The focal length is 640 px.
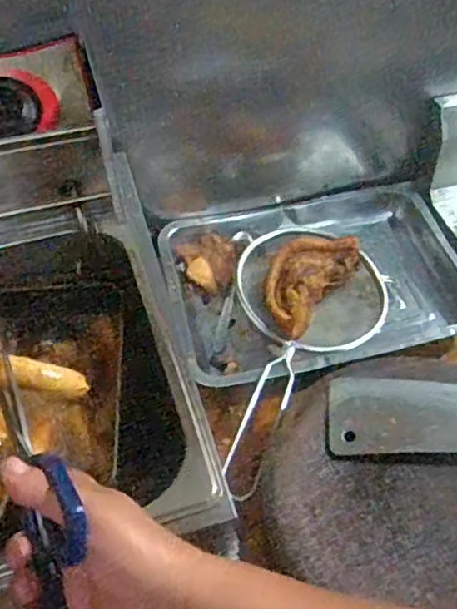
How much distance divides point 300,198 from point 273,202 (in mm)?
39

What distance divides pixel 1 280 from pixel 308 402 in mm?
314

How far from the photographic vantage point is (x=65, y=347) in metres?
0.603

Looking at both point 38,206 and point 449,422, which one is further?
point 38,206

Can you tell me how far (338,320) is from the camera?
712mm

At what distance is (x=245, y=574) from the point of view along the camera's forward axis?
13.22 inches

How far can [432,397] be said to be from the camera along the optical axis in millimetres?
574

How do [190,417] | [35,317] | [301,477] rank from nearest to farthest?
[190,417] → [301,477] → [35,317]

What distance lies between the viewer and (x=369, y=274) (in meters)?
0.751

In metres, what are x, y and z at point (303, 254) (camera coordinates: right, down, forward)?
(0.085, -0.057, 0.718)

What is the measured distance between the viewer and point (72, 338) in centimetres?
60.4

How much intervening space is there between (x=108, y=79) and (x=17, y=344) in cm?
35.1

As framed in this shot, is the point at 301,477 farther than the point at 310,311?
No

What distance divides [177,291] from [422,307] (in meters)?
0.292

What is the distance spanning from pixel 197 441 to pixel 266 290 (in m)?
0.276

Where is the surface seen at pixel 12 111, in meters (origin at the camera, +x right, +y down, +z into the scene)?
(-0.192, -0.173, 0.582)

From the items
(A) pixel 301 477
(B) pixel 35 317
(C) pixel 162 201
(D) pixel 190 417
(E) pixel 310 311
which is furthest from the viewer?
(C) pixel 162 201

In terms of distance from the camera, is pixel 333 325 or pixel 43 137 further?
pixel 333 325

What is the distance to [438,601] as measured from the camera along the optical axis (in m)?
0.491

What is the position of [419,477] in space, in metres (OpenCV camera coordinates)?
(0.168, 0.152, 0.549)

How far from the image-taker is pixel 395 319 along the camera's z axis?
75.7 centimetres

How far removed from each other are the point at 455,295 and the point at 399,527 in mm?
309

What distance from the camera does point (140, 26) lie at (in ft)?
2.465
